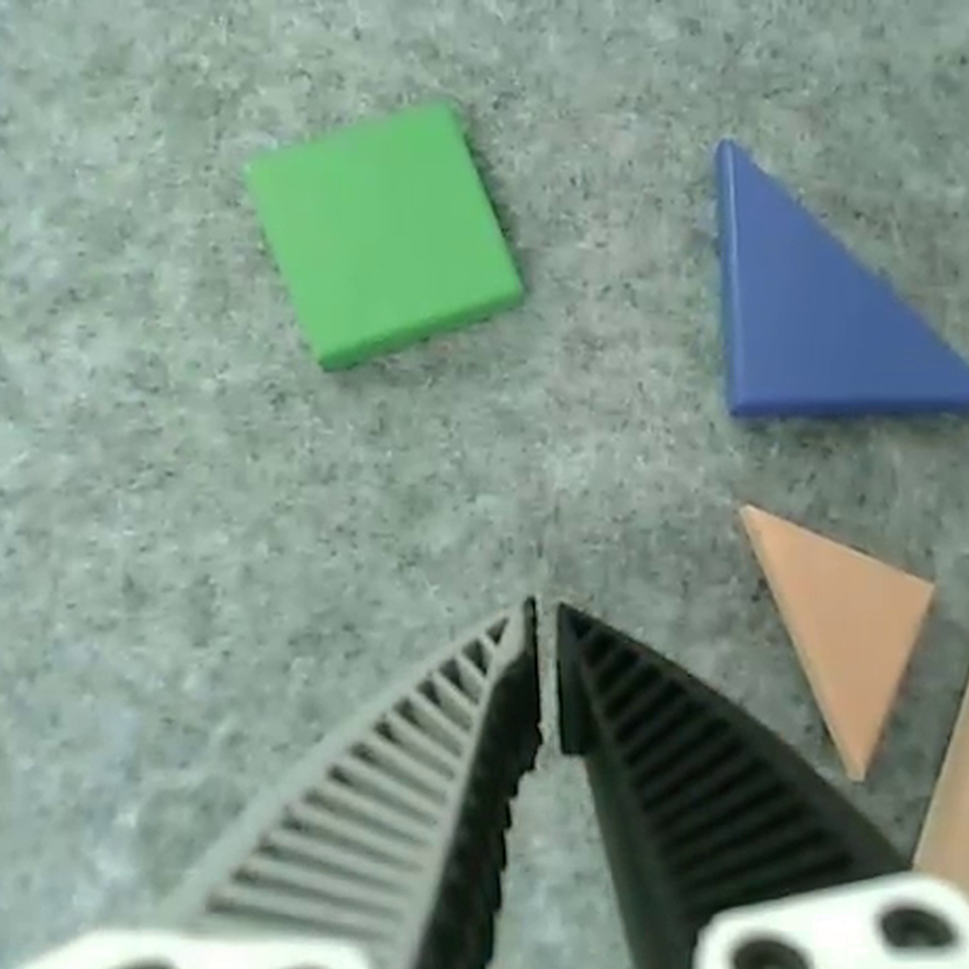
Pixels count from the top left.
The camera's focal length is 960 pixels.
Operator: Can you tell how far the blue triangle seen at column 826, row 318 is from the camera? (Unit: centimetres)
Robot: The z-distance from the camera to the blue triangle seen at column 826, row 318 is 15.4 centimetres.
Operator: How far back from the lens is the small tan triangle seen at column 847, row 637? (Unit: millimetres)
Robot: The distance from the camera to the small tan triangle seen at column 847, row 637 is 148 millimetres.
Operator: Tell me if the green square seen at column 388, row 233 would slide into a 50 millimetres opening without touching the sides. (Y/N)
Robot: Y.
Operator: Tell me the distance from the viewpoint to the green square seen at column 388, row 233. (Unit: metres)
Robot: Measured from the camera, the green square seen at column 388, row 233 is 0.148 metres away.
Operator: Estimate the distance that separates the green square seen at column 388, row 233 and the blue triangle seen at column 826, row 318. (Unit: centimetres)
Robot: A string stretched from the green square seen at column 388, row 233 to the blue triangle seen at column 826, row 318 would measure 7.0 centimetres.
